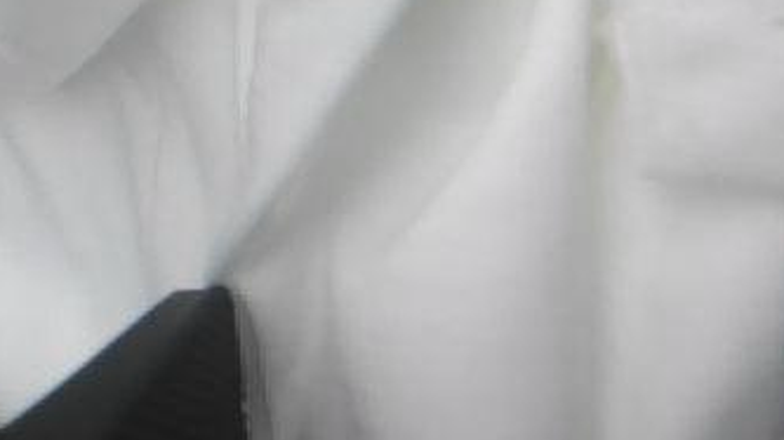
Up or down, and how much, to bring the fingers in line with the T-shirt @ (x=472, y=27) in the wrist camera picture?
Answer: 4 centimetres up
